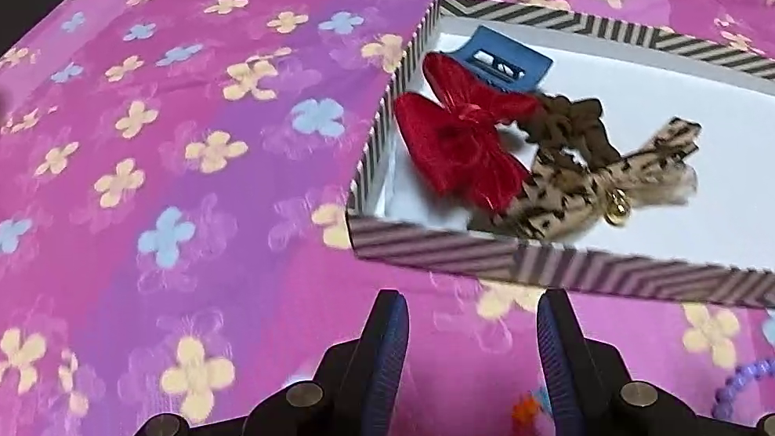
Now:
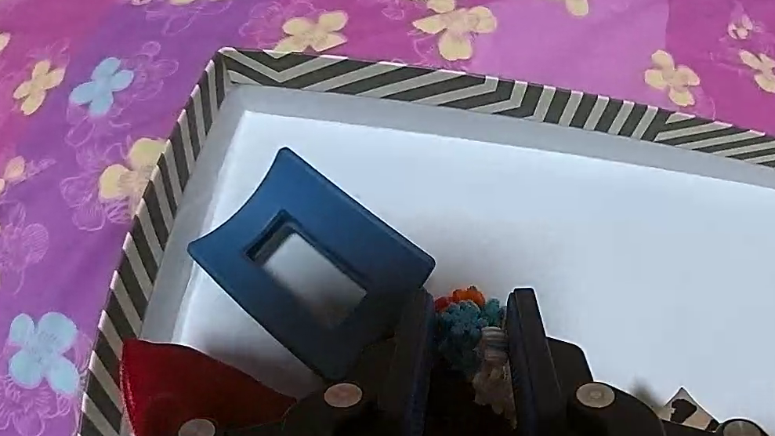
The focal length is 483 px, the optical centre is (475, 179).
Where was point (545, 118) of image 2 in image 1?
[597, 34]
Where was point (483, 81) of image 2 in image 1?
[567, 13]
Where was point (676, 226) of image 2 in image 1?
[673, 90]
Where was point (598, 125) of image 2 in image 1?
[624, 38]
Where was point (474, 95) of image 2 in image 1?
[563, 21]
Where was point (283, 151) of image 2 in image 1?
[480, 27]
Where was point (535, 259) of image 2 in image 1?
[597, 91]
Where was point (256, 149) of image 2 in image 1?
[452, 46]
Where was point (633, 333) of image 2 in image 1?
[652, 124]
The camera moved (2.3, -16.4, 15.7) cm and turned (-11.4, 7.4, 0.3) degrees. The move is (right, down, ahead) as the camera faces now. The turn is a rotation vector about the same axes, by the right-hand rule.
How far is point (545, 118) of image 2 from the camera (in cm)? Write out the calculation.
In image 1: (597, 34)
Lens distortion: too large to triangulate
Estimated depth ≈ 19.0 cm
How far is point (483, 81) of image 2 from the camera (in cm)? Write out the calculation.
In image 1: (567, 13)
Lens distortion: too large to triangulate
Estimated depth ≈ 17.7 cm
